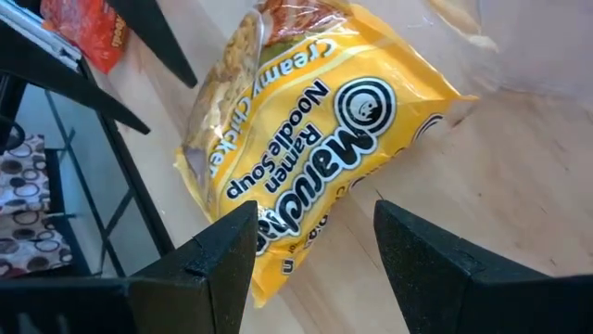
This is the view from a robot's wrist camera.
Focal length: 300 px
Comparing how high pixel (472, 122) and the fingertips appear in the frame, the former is higher.
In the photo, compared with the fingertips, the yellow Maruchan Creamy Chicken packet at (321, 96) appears higher.
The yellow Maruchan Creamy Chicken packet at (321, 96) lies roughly 5 centimeters from the fingertips.
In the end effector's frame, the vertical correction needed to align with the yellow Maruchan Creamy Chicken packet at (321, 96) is 4 centimeters up.
